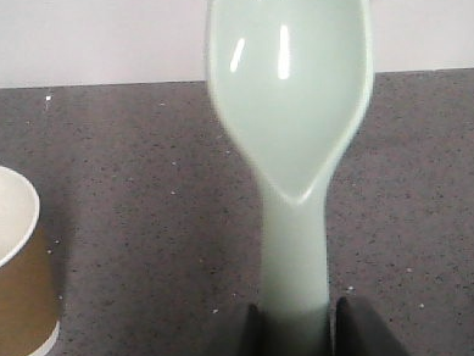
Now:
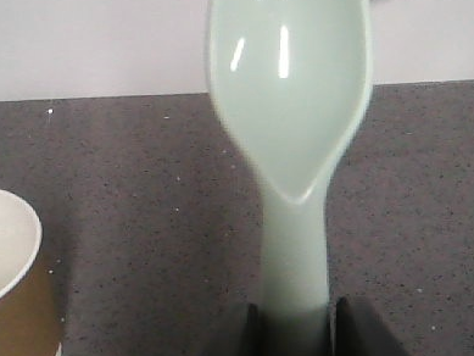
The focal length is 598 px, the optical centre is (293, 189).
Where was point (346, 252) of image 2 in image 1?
[338, 234]
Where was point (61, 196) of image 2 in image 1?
[59, 180]
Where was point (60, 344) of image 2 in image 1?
[58, 321]
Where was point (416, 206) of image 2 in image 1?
[406, 190]
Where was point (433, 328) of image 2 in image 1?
[421, 306]
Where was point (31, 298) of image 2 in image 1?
[29, 270]
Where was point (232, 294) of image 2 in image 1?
[226, 273]
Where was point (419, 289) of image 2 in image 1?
[409, 269]
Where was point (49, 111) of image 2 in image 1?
[47, 98]
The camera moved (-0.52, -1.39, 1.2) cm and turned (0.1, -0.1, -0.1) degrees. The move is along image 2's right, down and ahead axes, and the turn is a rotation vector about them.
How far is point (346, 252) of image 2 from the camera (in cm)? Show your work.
Same point in image 1: (338, 234)
Lens distortion: small
Corrected for the turn = (338, 234) rotated by (-0.1, 0.1, 0.1) degrees = (339, 235)
Disparity in y = 235 - 252 = -17 px
Pixels from centre = 235 - 189 = 46 px
Depth = (focal length * move down - pixels from centre * move ahead) / disparity = (598 * (-1.39) - 46 * 1.2) / (-17) = (-831.22 - 55.2) / (-17) = -886.42 / (-17) = 52.1 cm
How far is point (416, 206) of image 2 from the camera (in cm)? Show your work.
Same point in image 1: (406, 190)
Lens distortion: small
Corrected for the turn = (406, 190) rotated by (-0.1, 0.1, 0.1) degrees = (407, 191)
Disparity in y = 191 - 206 = -15 px
Pixels from centre = 191 - 189 = 2 px
Depth = (focal length * move down - pixels from centre * move ahead) / disparity = (598 * (-1.39) - 2 * 1.2) / (-15) = (-831.22 - 2.4) / (-15) = -833.62 / (-15) = 55.6 cm
